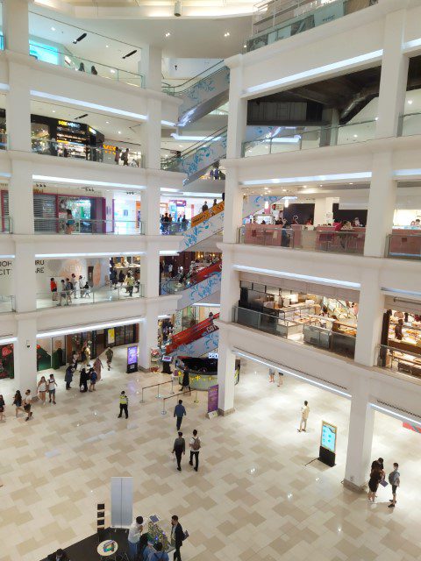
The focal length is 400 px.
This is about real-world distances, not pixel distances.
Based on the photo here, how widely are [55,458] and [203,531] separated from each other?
497 cm

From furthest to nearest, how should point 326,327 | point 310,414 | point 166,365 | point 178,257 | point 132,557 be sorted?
point 178,257
point 166,365
point 310,414
point 326,327
point 132,557

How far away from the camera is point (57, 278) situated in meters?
18.1

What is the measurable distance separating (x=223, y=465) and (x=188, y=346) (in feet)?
26.5

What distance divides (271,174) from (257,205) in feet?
23.0

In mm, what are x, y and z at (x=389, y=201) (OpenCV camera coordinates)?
(4182, -1851, 9383)

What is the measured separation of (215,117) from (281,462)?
16.4 m

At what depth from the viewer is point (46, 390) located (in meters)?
14.7

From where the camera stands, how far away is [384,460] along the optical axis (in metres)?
11.9

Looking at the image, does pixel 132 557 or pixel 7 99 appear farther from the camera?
pixel 7 99

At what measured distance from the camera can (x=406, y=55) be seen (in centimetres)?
891

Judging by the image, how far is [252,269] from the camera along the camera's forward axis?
13.0 m

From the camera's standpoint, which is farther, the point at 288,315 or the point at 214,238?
the point at 214,238

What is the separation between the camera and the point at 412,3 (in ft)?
28.3

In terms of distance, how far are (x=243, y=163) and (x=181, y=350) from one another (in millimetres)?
9651

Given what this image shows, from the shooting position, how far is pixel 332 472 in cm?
1120

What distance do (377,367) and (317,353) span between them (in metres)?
1.59

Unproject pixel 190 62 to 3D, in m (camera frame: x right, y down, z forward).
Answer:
(-1.05, -11.59, 21.41)

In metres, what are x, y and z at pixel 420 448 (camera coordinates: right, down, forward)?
(6.59, 5.27, 12.62)

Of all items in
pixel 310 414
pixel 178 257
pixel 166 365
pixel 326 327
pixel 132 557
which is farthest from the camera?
pixel 178 257

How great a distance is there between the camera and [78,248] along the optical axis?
615 inches

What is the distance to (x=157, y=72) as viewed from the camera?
55.8ft

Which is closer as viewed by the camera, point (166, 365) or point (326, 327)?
point (326, 327)
